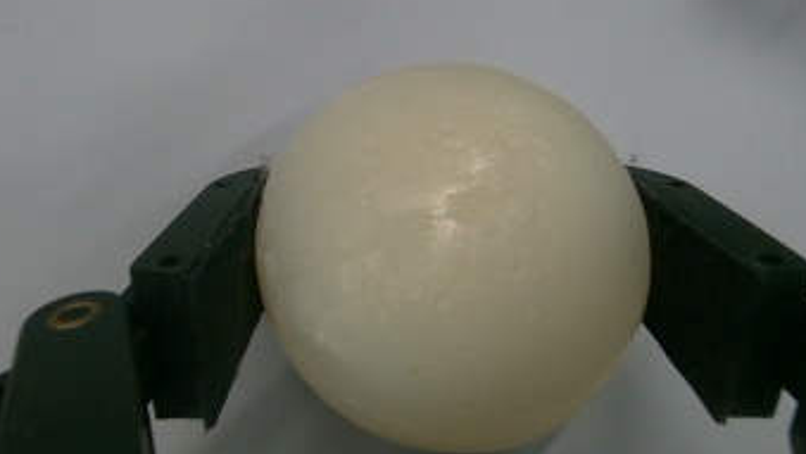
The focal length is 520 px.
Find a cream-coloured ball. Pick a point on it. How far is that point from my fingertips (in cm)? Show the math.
Where the fingertips would meet: pixel (434, 205), depth ~ 11.4 cm
Cream-coloured ball: pixel (455, 238), depth ~ 7.1 cm
Forward = object depth - fingertip depth = 7.1 - 11.4 = -4.3 cm
Right of the fingertips ~ -0.1 cm
Down from the fingertips ~ 0.2 cm
Total distance = sqrt(forward**2 + right**2 + down**2) = sqrt((-4.3)**2 + (-0.1)**2 + 0.2**2) = 4.3 cm
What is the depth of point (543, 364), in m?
0.068
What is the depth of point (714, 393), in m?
0.072
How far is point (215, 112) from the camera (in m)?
0.135
